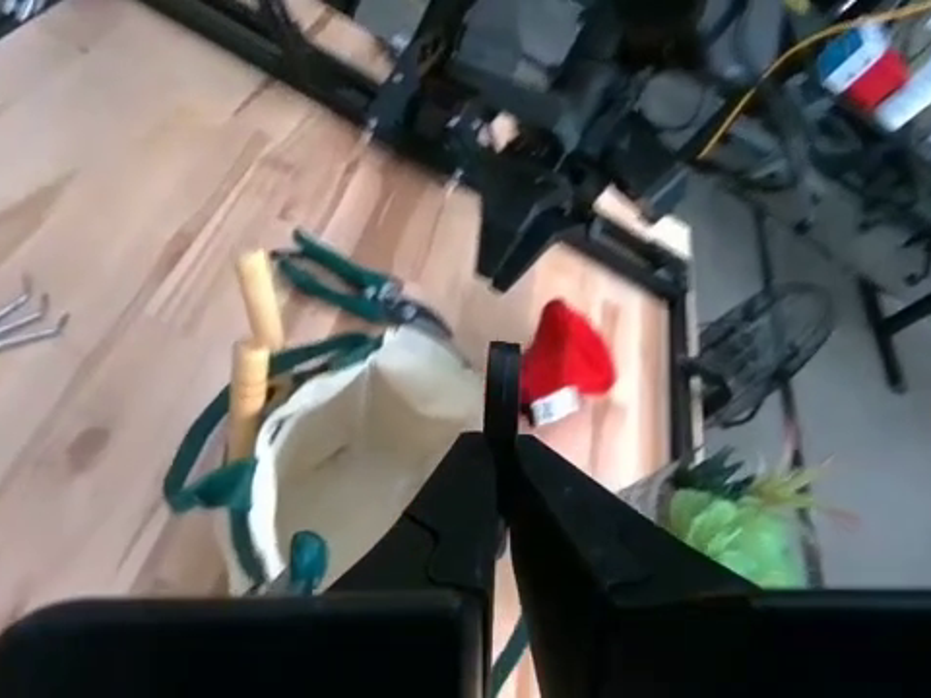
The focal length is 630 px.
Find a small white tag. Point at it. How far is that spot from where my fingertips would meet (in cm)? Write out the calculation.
Where the fingertips would meet: at (510, 456), depth ≈ 10.9 cm
Small white tag: at (555, 406), depth ≈ 52.6 cm
Forward = object depth - fingertip depth = 52.6 - 10.9 = 41.7 cm
Right of the fingertips ≈ 7.8 cm
Down from the fingertips ≈ 2.9 cm
Distance = √(forward² + right² + down²) = √(41.7² + 7.8² + 2.9²) = 42.5 cm
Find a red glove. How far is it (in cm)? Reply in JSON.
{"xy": [567, 359], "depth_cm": 55.5}
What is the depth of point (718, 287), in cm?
261.3
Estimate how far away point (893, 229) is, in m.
3.69
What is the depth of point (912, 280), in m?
3.52
